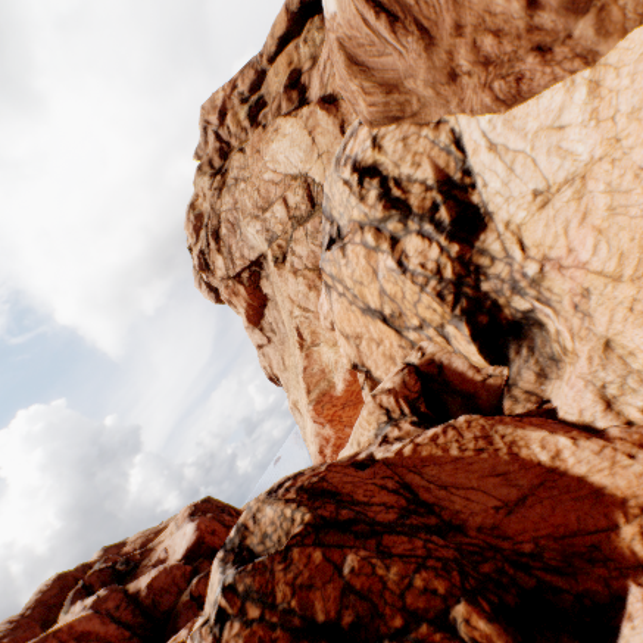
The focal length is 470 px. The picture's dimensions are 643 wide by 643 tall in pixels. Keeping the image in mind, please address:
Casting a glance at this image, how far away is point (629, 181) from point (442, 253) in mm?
4534

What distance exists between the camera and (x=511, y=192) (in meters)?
12.1

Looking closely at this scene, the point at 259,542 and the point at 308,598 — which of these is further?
the point at 259,542

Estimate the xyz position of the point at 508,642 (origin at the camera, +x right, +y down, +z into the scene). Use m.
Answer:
(2.55, 4.39, 6.06)

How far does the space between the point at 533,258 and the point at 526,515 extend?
236 inches

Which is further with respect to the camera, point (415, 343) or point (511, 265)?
point (415, 343)

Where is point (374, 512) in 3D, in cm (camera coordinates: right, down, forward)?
(100, 367, 865)

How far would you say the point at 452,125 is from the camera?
44.5 ft

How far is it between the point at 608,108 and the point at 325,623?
10801mm

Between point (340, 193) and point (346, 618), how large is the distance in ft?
42.3

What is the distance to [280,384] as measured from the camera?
3663 cm

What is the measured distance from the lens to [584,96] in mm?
10463

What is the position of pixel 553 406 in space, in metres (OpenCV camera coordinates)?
(5.06, 1.92, 10.40)

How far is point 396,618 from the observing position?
6673 mm

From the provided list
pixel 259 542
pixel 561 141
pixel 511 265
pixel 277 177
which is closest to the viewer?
pixel 259 542

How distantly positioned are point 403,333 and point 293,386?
18.9 m

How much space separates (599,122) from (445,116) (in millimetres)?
4513

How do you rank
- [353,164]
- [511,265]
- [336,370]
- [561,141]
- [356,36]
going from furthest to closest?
[336,370] > [353,164] > [356,36] > [511,265] > [561,141]

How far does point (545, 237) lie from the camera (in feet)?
36.4

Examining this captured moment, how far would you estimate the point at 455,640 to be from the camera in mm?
6264

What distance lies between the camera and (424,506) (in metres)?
8.86

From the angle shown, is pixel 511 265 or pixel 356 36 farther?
pixel 356 36

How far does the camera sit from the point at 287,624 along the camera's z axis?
23.1 ft
